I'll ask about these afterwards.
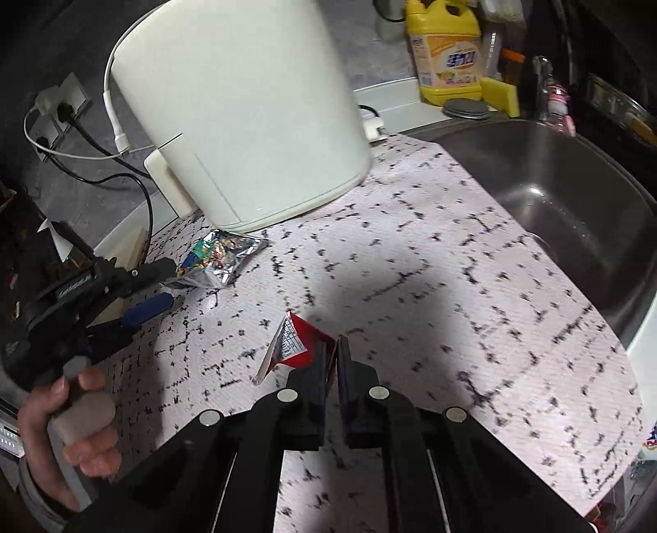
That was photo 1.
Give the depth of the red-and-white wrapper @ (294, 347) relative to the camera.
Roughly 5.2 inches from the viewpoint.
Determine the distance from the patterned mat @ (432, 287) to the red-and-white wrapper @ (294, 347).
Somewhere around 4.0 inches.
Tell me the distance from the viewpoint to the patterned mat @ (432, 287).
About 6.6 inches from the camera.
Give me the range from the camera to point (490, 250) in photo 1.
6.4 inches from the camera.
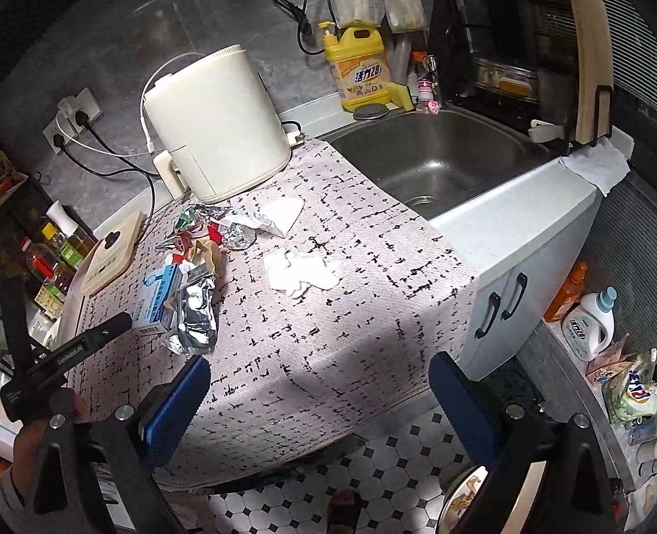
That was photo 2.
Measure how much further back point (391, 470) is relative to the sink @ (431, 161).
Point (391, 470) is farther by 8.7 inches.
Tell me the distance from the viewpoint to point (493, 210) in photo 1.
Roughly 7.2 inches.
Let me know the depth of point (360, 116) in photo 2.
It's 22.1 inches away.
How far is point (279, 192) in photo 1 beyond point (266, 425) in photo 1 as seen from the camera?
Around 6.0 inches deeper.
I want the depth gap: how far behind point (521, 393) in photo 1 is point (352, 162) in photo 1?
My estimate is 4.6 inches.
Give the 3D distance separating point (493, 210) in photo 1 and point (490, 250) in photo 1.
~1.9 inches
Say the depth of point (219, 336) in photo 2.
Close to 11.2 inches.
